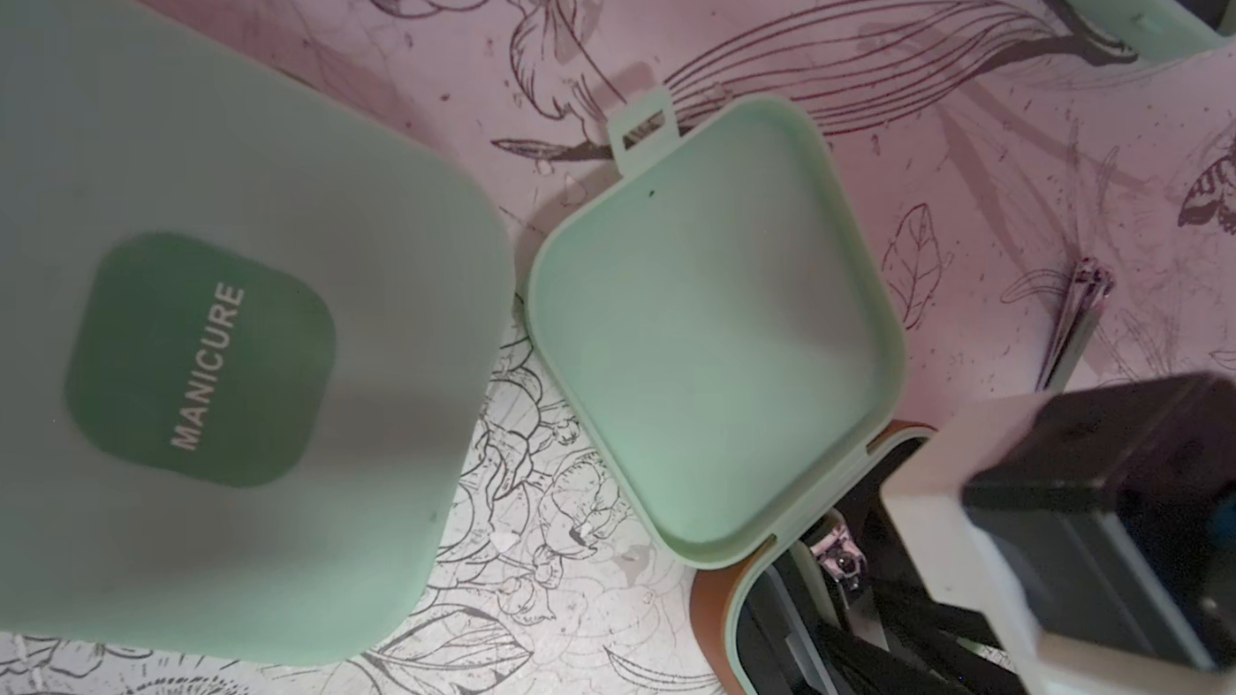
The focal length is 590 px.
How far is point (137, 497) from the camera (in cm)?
11.1
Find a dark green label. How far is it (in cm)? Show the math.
Location: (200, 365)
Edges: (169, 468), (233, 254)
Size in the image = √((233 − 169)² + (468 − 254)²) = 223 px
Actual size ≈ 4.0 cm
Distance from the camera = focal length × actual size / size in the image = 590 × 4.0 / 223 = 10.6 cm
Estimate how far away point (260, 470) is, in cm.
11.9
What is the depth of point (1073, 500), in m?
0.084
